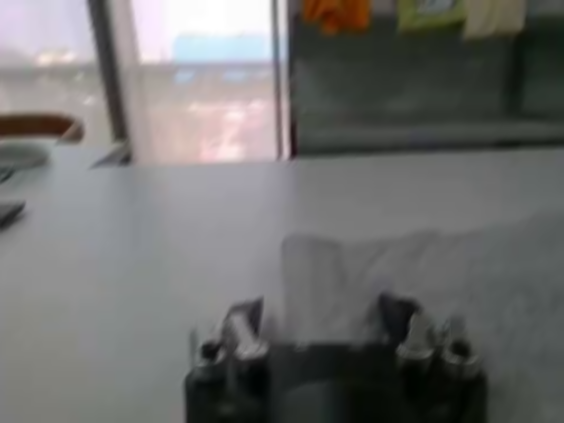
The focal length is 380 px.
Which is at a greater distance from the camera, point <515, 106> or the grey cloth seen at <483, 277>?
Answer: From the camera's viewpoint, the farther of point <515, 106> and the grey cloth seen at <483, 277> is point <515, 106>.
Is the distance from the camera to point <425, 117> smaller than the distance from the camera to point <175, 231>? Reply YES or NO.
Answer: NO
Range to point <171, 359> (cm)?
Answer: Looking through the camera, point <171, 359> is about 20.7 centimetres away.
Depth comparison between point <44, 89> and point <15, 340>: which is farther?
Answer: Comparing point <44, 89> with point <15, 340>, the object at greater depth is point <44, 89>.
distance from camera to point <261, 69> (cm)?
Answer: In this image, the depth of point <261, 69> is roughly 159.9 centimetres.
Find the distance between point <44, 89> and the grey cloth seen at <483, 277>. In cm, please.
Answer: A straight line from point <44, 89> to the grey cloth seen at <483, 277> would be 186.1 centimetres long.
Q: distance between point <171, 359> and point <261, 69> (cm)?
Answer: The distance separating point <171, 359> and point <261, 69> is roughly 154.7 centimetres.
